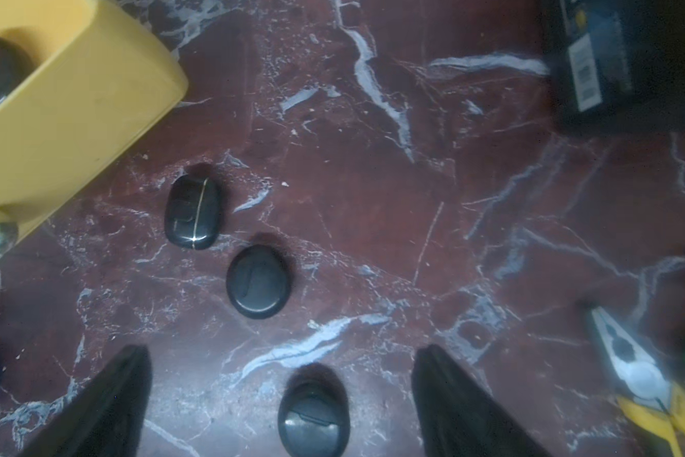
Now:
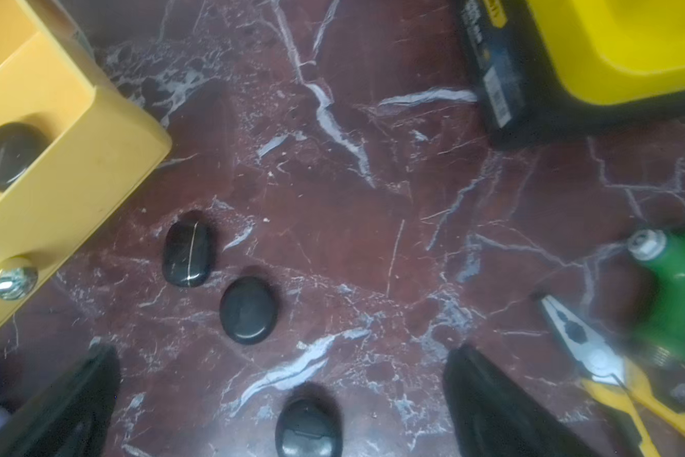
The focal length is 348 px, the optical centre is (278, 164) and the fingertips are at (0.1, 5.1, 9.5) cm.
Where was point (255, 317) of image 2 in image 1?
[266, 290]
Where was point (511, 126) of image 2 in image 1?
[597, 111]
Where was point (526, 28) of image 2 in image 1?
out of view
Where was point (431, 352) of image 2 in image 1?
[455, 348]
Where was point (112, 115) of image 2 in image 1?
[117, 42]
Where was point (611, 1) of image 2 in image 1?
out of view
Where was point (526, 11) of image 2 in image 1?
out of view
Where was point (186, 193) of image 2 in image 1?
[194, 143]
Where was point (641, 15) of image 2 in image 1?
out of view
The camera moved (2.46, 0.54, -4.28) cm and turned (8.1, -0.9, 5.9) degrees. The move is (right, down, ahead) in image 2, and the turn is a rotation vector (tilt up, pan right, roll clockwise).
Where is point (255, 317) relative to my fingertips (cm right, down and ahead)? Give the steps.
Match in image 1: (266, 290)
Lens distortion: small
Without the rotation = (266, 290) rotated by (-8.1, 0.9, -5.9) degrees = (287, 349)
Disparity in x = 287 - 255 = 32 px
Pixels from centre = 287 - 278 = 9 px
Depth = (focal length * move right - pixels from centre * move ahead) / disparity = (348 * 2.46 - 9 * (-4.28)) / 32 = (856.08 - (-38.52)) / 32 = 894.6 / 32 = 28.0 cm
Right of the camera: about -1.8 cm
Down from the camera: about 11.4 cm
From the fingertips = (right, down, depth) - fingertips = (-1.8, 11.4, 28.0) - (0.1, 5.1, 9.5) = (-1.9, 6.3, 18.5) cm
Between the fingers? no
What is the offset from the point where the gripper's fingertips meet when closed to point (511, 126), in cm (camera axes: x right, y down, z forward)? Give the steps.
Match in image 1: (597, 111)
Lens distortion: small
Without the rotation = (597, 111) rotated by (-8.1, 0.9, -5.9) degrees = (597, 128)
Disparity in x = 597 - 511 = 86 px
Pixels from centre = 597 - 278 = 319 px
Depth = (focal length * move right - pixels from centre * move ahead) / disparity = (348 * 2.46 - 319 * (-4.28)) / 86 = (856.08 - (-1365.32)) / 86 = 2221.4 / 86 = 25.8 cm
Right of the camera: about 17.3 cm
Down from the camera: about -2.6 cm
From the fingertips = (right, down, depth) - fingertips = (17.3, -2.6, 25.8) - (0.1, 5.1, 9.5) = (17.2, -7.7, 16.3) cm
Between the fingers? no
